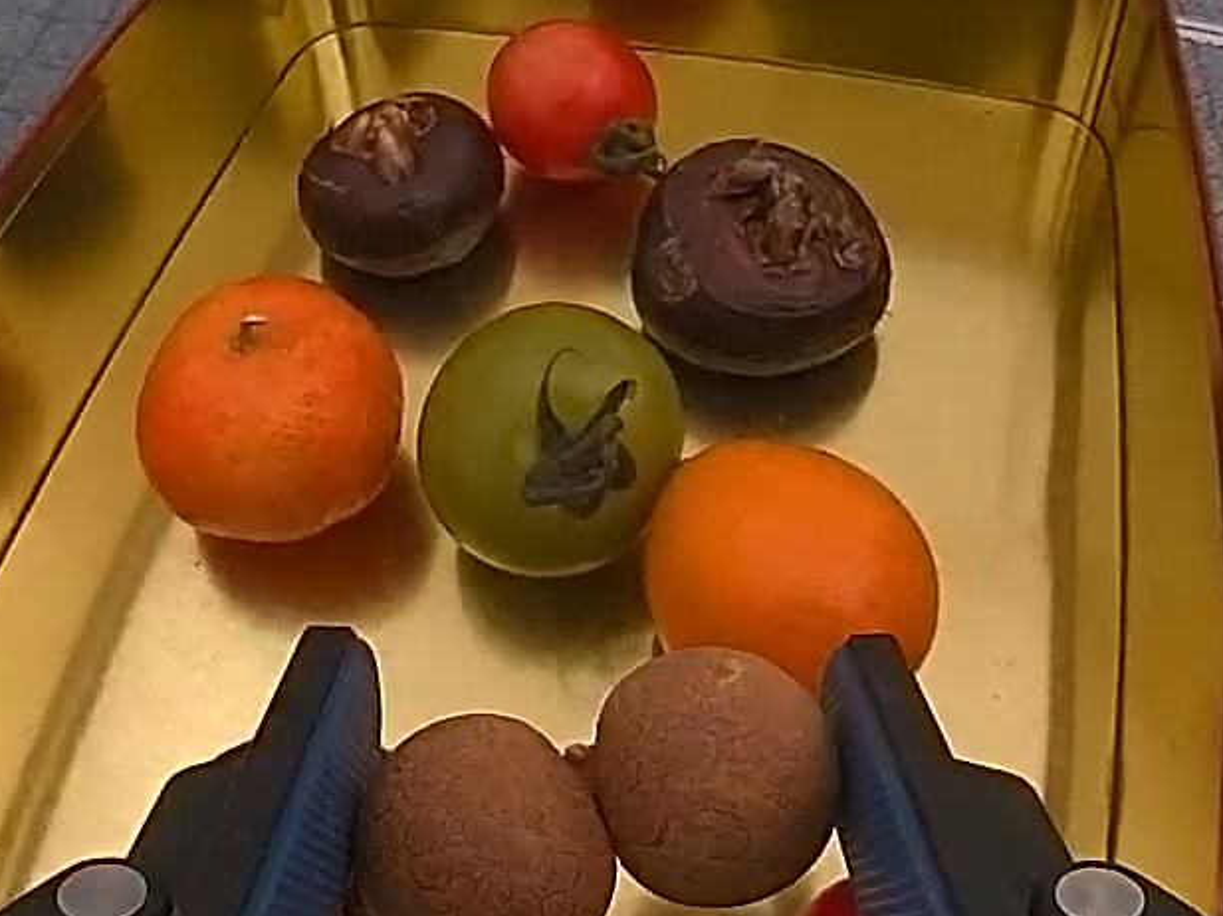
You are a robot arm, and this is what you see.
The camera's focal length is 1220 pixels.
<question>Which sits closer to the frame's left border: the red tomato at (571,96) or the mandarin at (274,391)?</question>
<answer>the mandarin</answer>
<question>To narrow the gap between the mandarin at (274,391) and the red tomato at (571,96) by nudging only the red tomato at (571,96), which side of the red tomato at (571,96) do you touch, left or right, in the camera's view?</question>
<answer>right</answer>
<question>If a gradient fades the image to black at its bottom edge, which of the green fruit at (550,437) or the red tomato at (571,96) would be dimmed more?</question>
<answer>the green fruit</answer>
